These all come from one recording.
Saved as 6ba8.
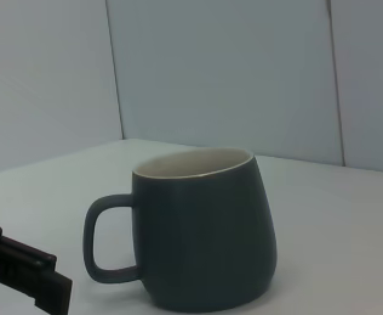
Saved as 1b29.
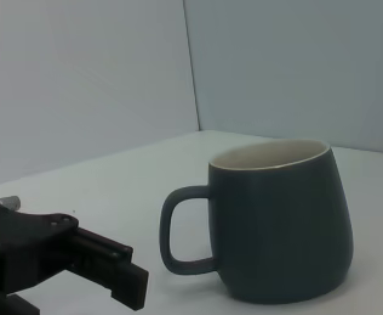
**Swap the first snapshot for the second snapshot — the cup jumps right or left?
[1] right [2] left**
1

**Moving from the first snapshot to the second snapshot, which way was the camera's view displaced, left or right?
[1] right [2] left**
2

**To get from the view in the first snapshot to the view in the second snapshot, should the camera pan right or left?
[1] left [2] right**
1

